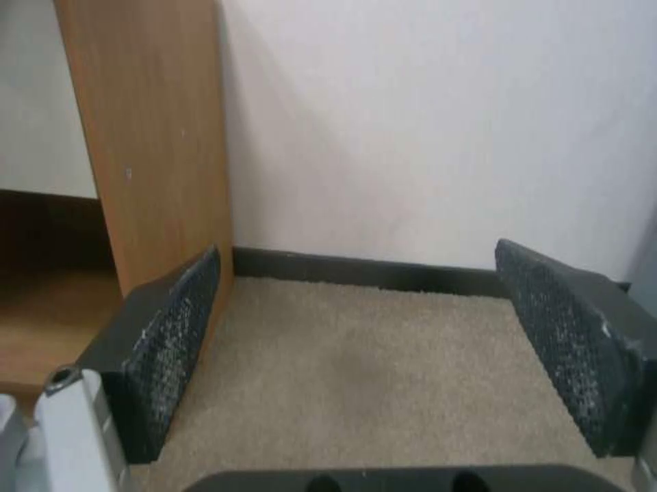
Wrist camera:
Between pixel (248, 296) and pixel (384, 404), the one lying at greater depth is pixel (248, 296).
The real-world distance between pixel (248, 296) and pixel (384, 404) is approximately 32.2 cm.
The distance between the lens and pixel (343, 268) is 73.1 cm.
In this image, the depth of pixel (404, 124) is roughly 61.2 cm.
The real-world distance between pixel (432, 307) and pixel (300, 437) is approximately 37.2 cm.
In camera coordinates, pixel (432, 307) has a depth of 72.8 cm.
